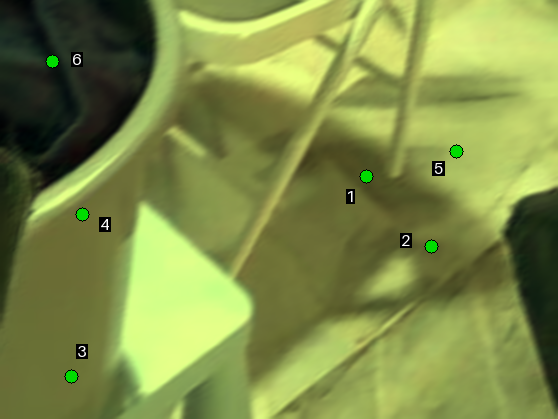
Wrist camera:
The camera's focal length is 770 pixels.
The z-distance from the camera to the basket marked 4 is 32.4 cm.
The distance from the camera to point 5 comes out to 125.8 cm.
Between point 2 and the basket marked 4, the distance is 83.8 cm.
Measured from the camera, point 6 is 32.7 cm away.
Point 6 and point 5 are 100.3 cm apart.
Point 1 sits 118.7 cm from the camera.
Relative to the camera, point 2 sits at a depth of 110.9 cm.
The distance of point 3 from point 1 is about 79.6 cm.
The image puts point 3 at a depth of 44.6 cm.
